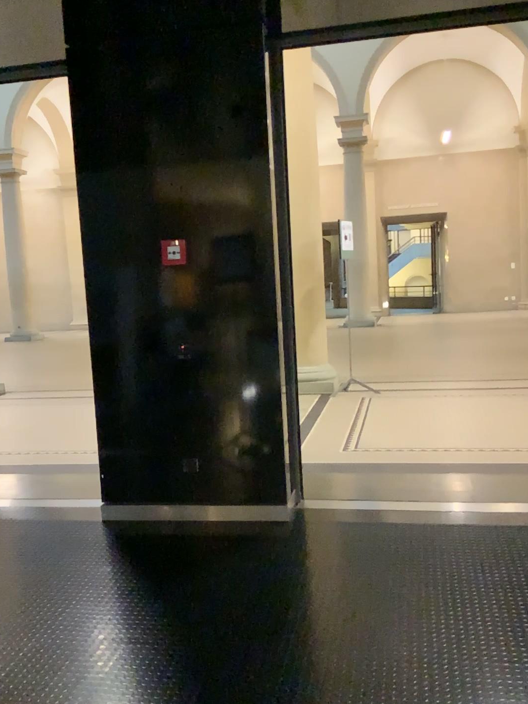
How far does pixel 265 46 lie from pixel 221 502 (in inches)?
98.2

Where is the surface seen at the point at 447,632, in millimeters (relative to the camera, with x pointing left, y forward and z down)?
(-684, 2957, 1047)

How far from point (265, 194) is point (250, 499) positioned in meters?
1.72

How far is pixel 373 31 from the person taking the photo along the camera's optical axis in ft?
13.6

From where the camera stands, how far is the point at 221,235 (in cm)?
413

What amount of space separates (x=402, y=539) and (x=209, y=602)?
1081mm

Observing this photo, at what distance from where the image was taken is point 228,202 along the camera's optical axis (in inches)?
161

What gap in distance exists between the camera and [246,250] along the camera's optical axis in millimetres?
4112

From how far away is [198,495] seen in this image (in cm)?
457

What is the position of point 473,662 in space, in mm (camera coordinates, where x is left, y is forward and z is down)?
(-726, 2753, 1077)

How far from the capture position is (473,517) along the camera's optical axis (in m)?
4.37

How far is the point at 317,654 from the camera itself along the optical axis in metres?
2.86

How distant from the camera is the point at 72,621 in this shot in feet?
10.5

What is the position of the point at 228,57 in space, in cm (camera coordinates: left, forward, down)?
(18, 399, -149)

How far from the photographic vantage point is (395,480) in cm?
487
